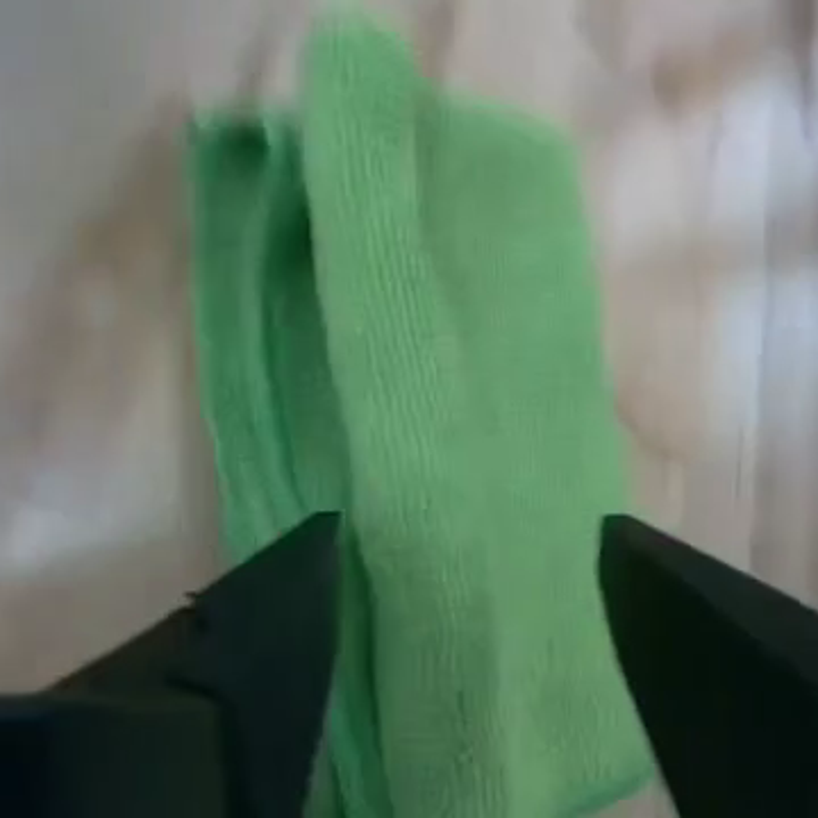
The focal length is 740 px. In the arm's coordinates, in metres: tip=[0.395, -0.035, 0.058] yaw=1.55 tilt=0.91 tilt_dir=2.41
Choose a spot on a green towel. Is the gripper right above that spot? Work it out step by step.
Green towel: at (446, 410)
Spot straight below the gripper: (425, 551)
Error right in the picture ≈ 0.002 m
Error up in the picture ≈ 0.023 m
Picture right, in the arm's axes = (cos(yaw), sin(yaw)) = (cos(1.55), sin(1.55)) = (0.021, 1.000)
Picture up, in the arm's axes = (-sin(yaw), cos(yaw)) = (-1.000, 0.021)
Move = error right × picture right + error up × picture up = 0.002 × (0.021, 1.000) + 0.023 × (-1.000, 0.021) = (-0.023, 0.002) m
New position = tip + move = (0.395, -0.035) + (-0.023, 0.002) = (0.372, -0.033) m
Length of the move = √((-0.023)² + 0.002²) = 0.023 m
Lined up (within 0.02 m)? 0.023 ≥ 0.02, so no
